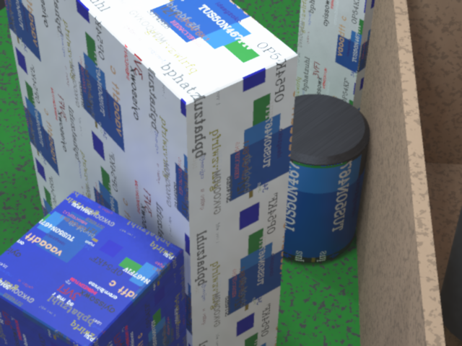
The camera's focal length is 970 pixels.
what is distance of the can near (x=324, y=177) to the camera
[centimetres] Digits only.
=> 65.9
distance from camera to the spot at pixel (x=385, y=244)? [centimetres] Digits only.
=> 56.4
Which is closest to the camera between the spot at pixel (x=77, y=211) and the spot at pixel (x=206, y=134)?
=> spot at pixel (x=206, y=134)
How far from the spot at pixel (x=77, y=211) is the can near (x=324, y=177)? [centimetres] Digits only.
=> 21.4
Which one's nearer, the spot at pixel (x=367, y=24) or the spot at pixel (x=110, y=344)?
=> spot at pixel (x=110, y=344)
